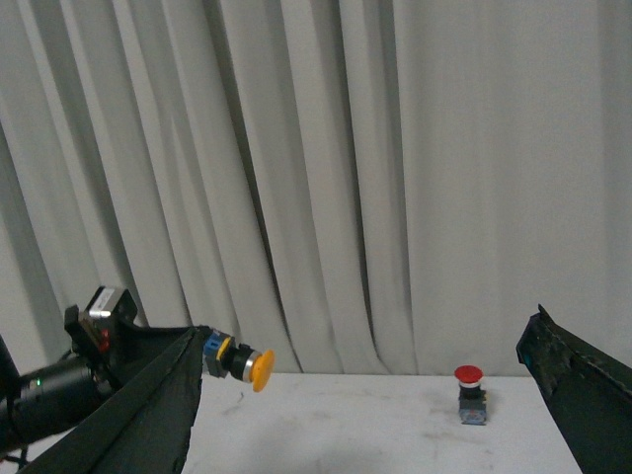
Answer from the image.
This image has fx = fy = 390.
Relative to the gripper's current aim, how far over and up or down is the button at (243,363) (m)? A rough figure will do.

0.07 left, then 0.20 down

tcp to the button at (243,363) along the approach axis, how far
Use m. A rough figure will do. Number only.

0.17

